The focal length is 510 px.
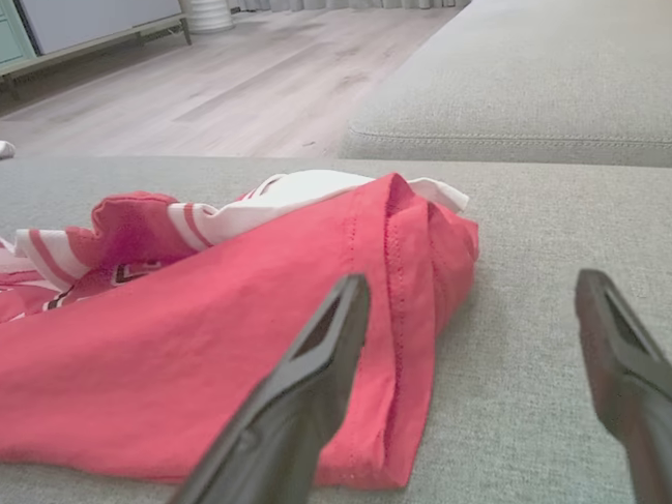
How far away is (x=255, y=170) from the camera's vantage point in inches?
16.57

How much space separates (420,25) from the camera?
2889 mm

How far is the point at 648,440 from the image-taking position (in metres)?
0.063

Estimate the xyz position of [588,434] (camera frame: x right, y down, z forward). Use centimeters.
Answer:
(8.5, 6.3, 16.1)

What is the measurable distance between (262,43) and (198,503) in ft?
10.061

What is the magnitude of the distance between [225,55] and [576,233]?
2.744m

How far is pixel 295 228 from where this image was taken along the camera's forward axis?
0.219 m

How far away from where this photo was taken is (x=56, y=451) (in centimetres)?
20.2

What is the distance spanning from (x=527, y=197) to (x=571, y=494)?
0.204m

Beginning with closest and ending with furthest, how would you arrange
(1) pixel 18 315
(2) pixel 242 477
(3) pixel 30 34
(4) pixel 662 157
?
(2) pixel 242 477 → (1) pixel 18 315 → (4) pixel 662 157 → (3) pixel 30 34

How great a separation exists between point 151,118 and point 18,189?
159.4 cm

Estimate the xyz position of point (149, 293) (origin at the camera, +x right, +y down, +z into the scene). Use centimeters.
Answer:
(-7.2, 1.7, 22.8)

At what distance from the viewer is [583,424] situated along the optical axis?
6.45 inches

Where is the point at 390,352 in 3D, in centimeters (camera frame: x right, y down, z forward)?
(2.0, 3.6, 18.4)

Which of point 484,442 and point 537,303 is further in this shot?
point 537,303

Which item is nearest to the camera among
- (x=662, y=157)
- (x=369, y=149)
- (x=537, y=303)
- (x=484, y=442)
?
(x=484, y=442)

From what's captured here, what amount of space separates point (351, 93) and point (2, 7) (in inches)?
52.34

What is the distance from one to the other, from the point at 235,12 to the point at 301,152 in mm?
3064

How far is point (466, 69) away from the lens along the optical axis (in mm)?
636

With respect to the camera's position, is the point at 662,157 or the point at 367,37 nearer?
the point at 662,157

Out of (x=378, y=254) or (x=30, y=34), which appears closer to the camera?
(x=378, y=254)

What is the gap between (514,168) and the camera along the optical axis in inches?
14.52

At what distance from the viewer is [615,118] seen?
48.4 centimetres
